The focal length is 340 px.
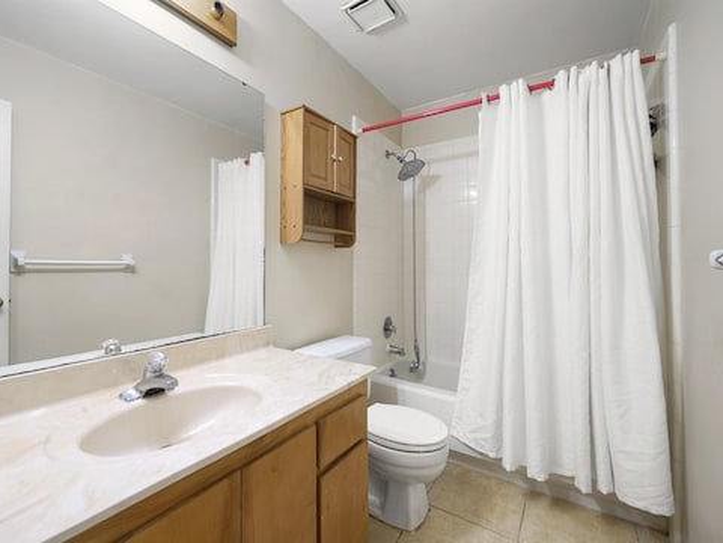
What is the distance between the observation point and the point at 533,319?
159 cm

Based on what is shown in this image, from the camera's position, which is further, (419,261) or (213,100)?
(419,261)

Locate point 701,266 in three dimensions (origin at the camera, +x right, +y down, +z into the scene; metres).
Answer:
(1.07, -0.02, 1.21)

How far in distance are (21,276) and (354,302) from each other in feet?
5.23

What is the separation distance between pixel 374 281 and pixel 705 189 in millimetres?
1549

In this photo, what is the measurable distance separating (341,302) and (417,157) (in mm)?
1368

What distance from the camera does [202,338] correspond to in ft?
3.83

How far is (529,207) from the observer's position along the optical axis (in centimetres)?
162

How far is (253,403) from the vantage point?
96 cm

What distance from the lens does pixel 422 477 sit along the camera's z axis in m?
1.39

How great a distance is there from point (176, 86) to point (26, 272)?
77 centimetres

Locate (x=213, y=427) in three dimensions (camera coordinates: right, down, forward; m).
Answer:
(-0.34, 0.35, 0.72)

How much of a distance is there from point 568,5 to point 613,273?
129cm

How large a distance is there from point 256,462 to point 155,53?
50.7 inches

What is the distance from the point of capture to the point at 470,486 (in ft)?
5.92

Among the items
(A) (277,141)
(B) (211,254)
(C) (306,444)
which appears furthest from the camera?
(A) (277,141)

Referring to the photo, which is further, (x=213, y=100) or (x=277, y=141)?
(x=277, y=141)

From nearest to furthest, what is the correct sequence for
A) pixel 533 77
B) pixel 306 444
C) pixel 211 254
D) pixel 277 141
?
pixel 306 444
pixel 211 254
pixel 277 141
pixel 533 77

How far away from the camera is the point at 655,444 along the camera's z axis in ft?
4.58

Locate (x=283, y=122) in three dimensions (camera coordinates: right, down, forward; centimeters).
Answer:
(-38, -69, 154)

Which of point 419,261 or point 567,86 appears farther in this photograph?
point 419,261

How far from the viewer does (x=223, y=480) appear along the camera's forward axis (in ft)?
2.14

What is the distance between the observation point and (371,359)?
2.05m
